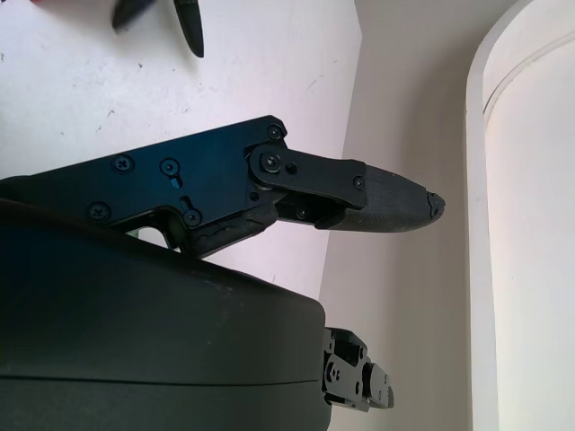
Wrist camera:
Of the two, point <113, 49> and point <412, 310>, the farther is point <412, 310>.
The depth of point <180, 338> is 6.1cm.
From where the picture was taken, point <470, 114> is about 73.5cm away.
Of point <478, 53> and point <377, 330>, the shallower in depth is point <377, 330>.
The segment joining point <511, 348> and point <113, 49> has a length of 76.7cm.
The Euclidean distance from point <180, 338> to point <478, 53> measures 95.9cm.
